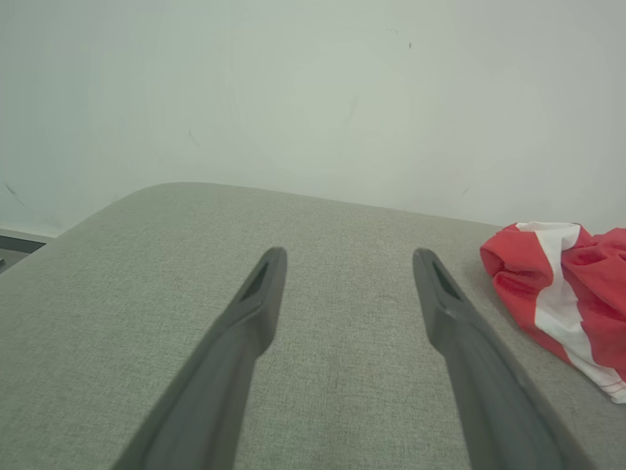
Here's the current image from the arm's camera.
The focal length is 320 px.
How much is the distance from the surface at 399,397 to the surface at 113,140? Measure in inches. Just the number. 29.6
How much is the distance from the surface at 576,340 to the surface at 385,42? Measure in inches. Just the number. 21.4
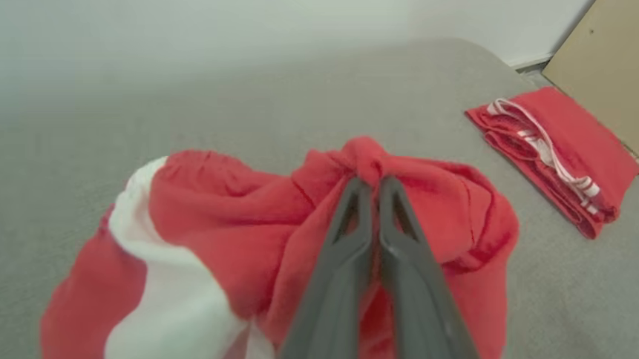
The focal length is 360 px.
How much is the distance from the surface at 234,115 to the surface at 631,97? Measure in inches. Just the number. 49.4
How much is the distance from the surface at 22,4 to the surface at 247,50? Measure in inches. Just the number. 10.4
